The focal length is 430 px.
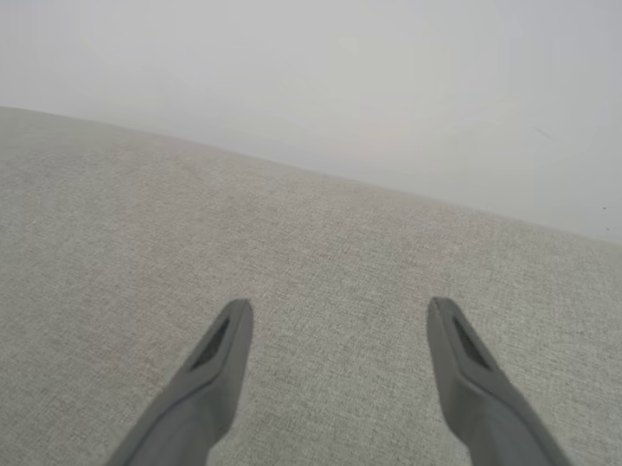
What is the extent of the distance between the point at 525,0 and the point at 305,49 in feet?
0.723

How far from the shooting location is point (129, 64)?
56.8 cm

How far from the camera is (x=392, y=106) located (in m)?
0.472

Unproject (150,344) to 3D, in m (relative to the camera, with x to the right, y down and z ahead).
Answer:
(-0.081, 0.057, 0.218)

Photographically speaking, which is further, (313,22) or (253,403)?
(313,22)

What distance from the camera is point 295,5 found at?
446 millimetres

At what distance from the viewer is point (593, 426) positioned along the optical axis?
0.614ft

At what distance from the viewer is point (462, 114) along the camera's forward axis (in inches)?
17.65

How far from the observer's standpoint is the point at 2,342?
221 mm

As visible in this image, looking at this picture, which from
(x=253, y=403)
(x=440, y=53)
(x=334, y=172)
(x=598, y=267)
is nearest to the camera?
(x=253, y=403)

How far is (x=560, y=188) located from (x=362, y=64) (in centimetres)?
25.2

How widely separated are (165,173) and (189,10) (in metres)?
0.243

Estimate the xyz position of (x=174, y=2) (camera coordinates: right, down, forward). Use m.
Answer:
(-0.157, -0.264, 0.496)

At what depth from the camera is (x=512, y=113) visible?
0.429m

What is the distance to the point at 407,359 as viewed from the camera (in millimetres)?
213

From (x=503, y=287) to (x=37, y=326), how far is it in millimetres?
264

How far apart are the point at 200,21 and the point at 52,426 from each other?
0.451 meters

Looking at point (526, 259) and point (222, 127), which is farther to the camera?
point (222, 127)

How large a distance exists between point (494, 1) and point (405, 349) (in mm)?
335

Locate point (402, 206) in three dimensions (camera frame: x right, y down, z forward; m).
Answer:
(0.071, -0.020, 0.333)

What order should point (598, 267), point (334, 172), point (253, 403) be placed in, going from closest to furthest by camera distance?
point (253, 403), point (598, 267), point (334, 172)

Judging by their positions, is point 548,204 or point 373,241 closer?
point 373,241

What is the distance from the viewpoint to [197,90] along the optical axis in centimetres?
55.3
